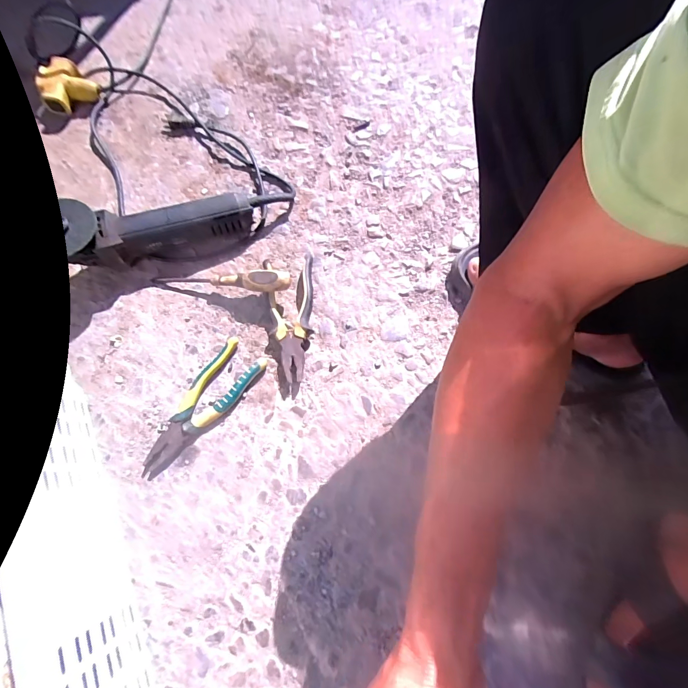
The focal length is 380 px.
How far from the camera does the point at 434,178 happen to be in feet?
2.122

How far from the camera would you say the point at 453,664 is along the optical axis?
214mm

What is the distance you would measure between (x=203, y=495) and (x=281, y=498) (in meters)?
0.101

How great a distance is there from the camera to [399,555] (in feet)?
1.555

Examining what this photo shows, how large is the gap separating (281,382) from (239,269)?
19.6 cm

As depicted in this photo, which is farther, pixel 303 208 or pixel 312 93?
pixel 312 93

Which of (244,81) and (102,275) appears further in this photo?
(244,81)

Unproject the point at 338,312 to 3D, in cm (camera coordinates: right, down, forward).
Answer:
(-0.9, -4.7, 56.7)

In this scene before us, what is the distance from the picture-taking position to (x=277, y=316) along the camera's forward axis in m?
0.549

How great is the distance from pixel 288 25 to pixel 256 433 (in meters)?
0.826

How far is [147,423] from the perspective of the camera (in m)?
0.510

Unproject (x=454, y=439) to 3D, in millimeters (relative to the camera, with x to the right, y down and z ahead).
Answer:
(73, 63, 251)

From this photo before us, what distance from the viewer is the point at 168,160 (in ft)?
2.165

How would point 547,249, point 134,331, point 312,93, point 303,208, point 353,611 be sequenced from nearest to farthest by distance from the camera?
point 547,249 < point 353,611 < point 134,331 < point 303,208 < point 312,93

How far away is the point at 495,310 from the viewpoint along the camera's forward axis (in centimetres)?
25.3

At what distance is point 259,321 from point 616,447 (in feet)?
1.724

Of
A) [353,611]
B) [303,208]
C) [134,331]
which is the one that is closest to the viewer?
[353,611]

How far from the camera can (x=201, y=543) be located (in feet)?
1.531

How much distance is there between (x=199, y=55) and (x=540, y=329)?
860mm

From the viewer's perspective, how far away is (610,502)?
19.45 inches

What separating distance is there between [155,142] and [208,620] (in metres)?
0.739

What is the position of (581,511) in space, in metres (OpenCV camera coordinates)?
(0.314, 0.222, 0.501)
